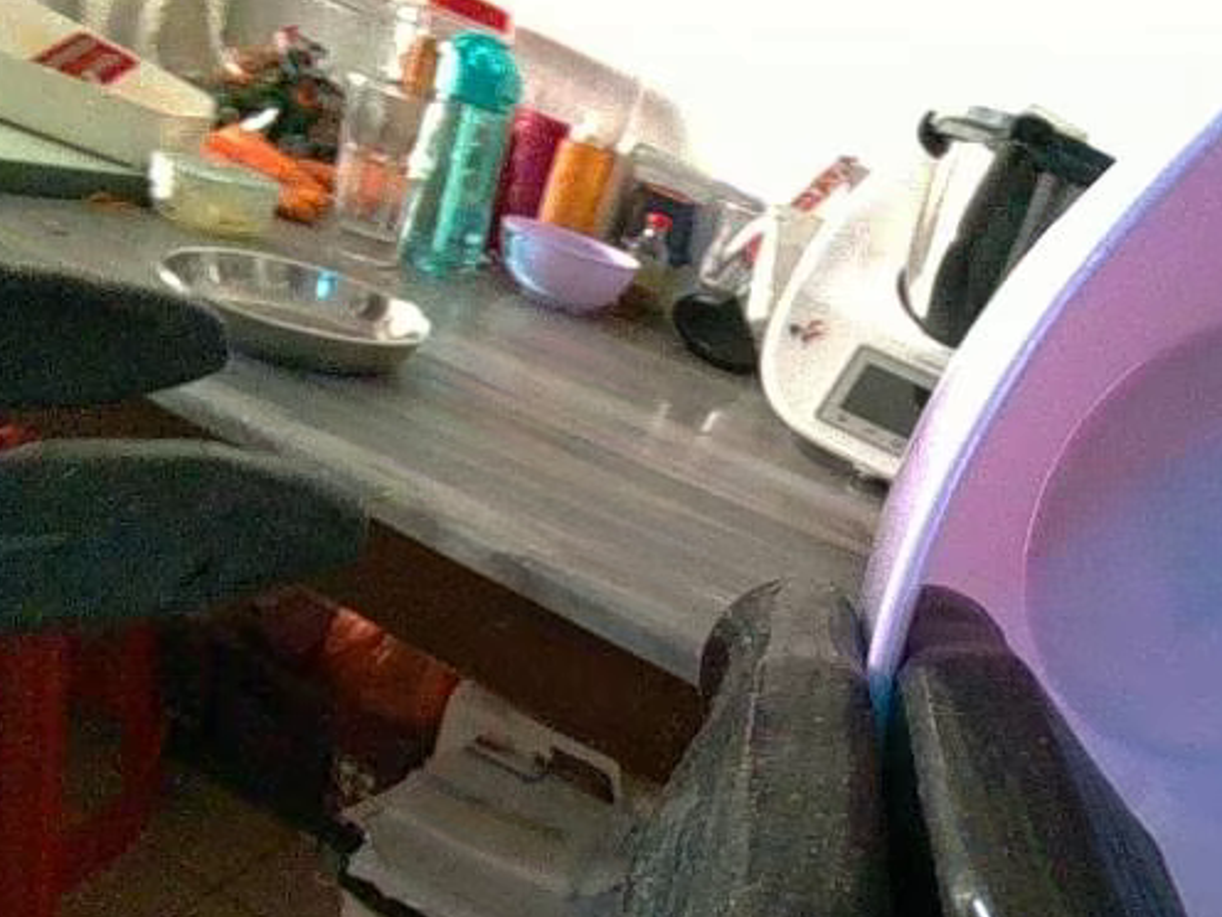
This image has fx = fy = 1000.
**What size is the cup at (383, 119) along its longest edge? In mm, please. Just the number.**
138

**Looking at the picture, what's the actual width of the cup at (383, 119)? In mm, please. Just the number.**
53

